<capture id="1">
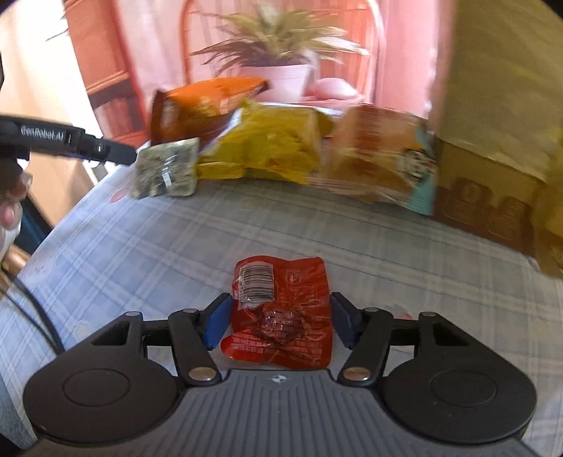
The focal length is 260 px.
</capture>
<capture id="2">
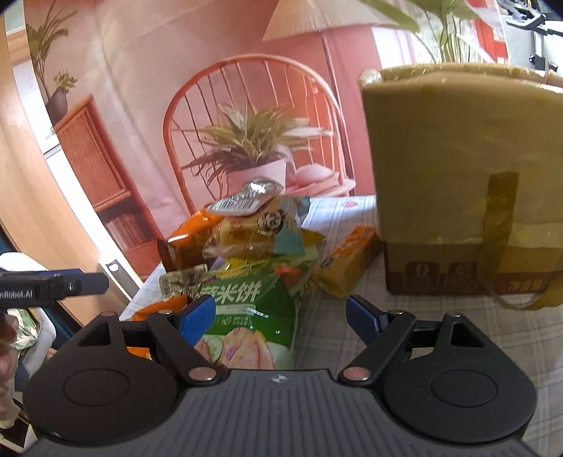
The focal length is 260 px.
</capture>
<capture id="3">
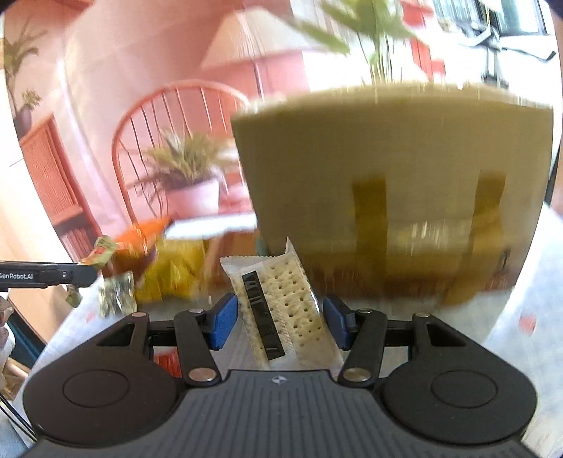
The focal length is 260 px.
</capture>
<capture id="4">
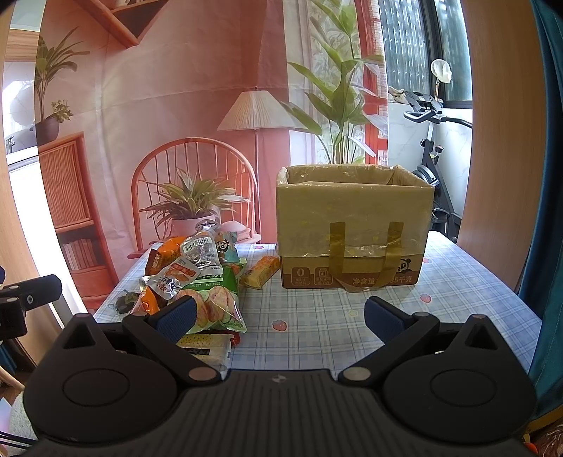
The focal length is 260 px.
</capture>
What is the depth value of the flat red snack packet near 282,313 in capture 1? 12.3 centimeters
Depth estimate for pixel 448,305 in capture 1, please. 14.6 centimeters
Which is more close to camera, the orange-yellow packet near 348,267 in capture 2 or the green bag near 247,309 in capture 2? The green bag
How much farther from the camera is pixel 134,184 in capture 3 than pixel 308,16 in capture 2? 21.6 centimeters
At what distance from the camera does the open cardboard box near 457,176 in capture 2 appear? 16.1 centimeters
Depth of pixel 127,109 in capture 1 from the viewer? 52.9 centimeters
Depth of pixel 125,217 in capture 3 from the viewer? 64.5 centimeters
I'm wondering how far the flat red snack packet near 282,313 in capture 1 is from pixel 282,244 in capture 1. 8.3 centimeters
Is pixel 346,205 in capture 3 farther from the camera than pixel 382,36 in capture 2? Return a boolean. False
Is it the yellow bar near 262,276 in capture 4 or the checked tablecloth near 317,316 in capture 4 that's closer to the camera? The checked tablecloth
